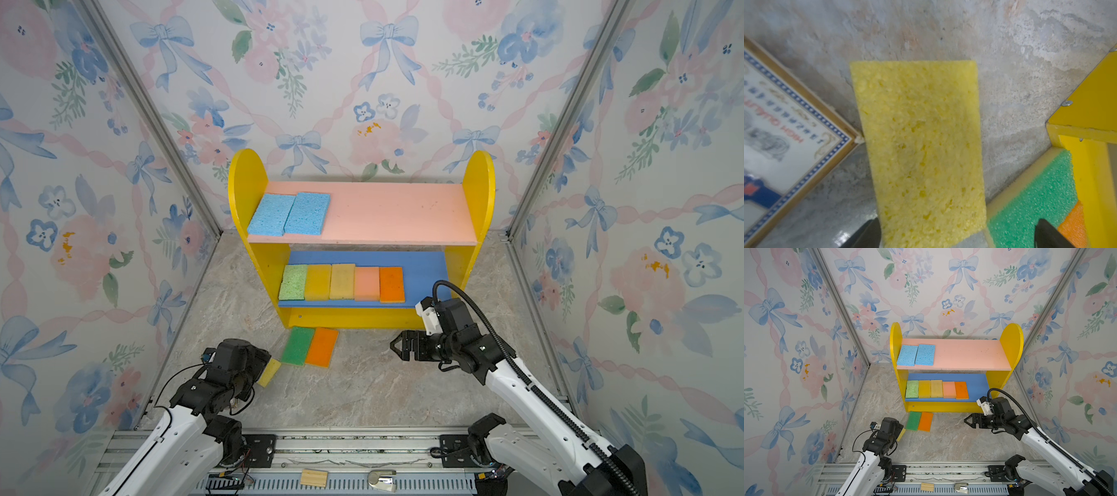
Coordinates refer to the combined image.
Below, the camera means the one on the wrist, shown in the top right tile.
Give the horizontal offset in the image from the fingertips to the flat printed box at x=760, y=133. Maybe 7.7 cm to the left.
In the tool frame, where vertically is the flat printed box at x=760, y=133 compared with the gripper's line of pointing? About 5.4 cm up.
Estimate the straight-line distance from the gripper tips to the yellow sponge at x=924, y=156. I'd put it at 4.2 cm.
i need the depth for the flat printed box at x=760, y=133 Roughly 7.1 cm.
